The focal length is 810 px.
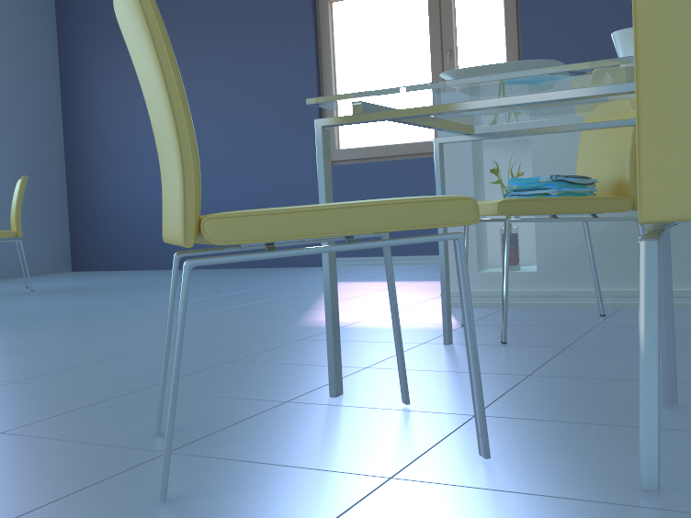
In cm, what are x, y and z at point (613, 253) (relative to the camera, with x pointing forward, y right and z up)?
(273, 90, 2)

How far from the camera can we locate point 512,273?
2.90 m

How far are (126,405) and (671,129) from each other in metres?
1.16

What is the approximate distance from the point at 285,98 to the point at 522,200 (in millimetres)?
3943

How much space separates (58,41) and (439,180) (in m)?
5.63

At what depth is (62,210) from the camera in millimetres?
6862

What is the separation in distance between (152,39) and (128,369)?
47.4 inches

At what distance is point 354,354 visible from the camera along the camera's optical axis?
2.11 metres

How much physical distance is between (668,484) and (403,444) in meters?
0.40

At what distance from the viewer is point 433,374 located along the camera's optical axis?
1807 mm

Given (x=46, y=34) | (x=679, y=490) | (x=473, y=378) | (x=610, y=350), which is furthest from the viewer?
(x=46, y=34)

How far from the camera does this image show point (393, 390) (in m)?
1.66

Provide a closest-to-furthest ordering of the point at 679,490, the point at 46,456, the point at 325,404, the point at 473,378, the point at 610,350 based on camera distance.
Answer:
the point at 679,490 < the point at 473,378 < the point at 46,456 < the point at 325,404 < the point at 610,350

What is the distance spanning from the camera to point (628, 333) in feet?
7.26

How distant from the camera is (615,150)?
7.56 feet

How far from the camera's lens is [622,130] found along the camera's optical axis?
2.27m

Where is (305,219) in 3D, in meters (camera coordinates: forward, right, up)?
(1.09, -0.05, 0.05)

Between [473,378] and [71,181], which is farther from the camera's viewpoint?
[71,181]

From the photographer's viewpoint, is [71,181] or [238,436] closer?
[238,436]

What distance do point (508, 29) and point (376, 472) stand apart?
442 cm

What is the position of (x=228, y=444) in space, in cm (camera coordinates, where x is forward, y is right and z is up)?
(133, -19, -30)

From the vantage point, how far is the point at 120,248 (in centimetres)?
667

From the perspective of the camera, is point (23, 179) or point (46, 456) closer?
point (46, 456)
